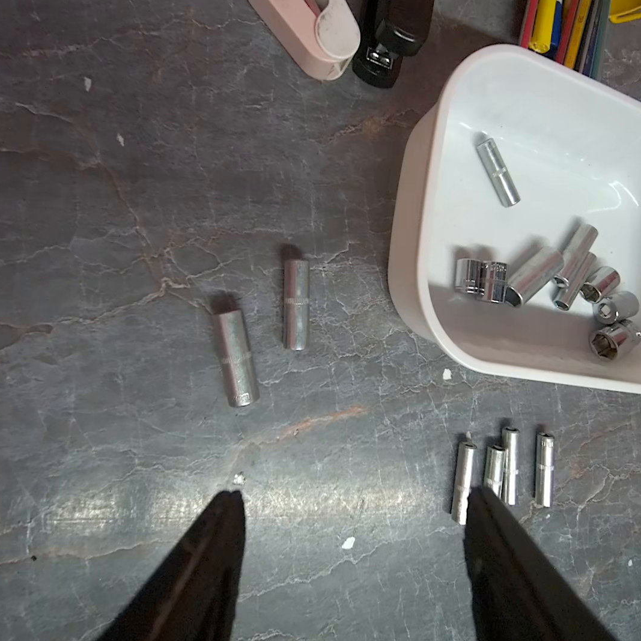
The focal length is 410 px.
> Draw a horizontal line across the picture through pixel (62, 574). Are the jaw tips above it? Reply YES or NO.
YES
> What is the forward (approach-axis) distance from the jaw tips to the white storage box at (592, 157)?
24.0 cm
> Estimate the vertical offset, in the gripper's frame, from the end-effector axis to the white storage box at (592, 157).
2.9 cm up
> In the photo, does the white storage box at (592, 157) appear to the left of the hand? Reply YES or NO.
NO
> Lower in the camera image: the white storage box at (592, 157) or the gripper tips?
the gripper tips
